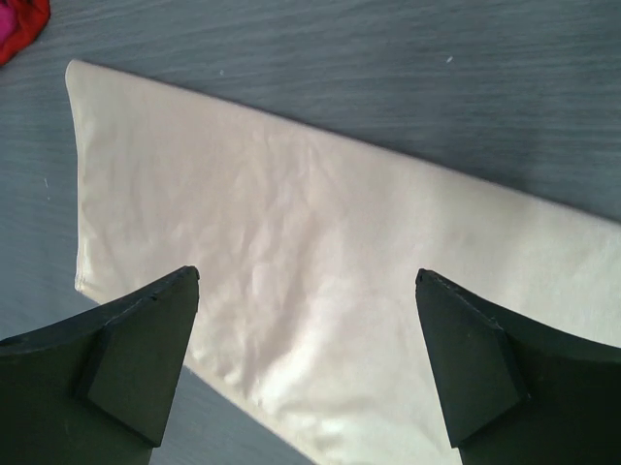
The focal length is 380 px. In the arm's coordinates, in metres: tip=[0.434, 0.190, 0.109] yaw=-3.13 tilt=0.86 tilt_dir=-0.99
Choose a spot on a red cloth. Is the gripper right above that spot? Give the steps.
Red cloth: pixel (26, 15)
Spot straight below the gripper: (388, 239)
Gap right in the picture ≈ -0.353 m
Gap up in the picture ≈ 0.177 m
Picture right, in the arm's axes = (cos(yaw), sin(yaw)) = (cos(-3.13), sin(-3.13)) = (-1.000, -0.012)
Picture up, in the arm's axes = (-sin(yaw), cos(yaw)) = (0.012, -1.000)
Move = gap right × picture right + gap up × picture up = -0.353 × (-1.000, -0.012) + 0.177 × (0.012, -1.000) = (0.355, -0.173) m
New position = tip + move = (0.434, 0.190) + (0.355, -0.173) = (0.789, 0.017) m
Distance to move = √(0.355² + (-0.173)²) = 0.395 m
Lined up (within 0.02 m)? 0.395 ≥ 0.02, so no
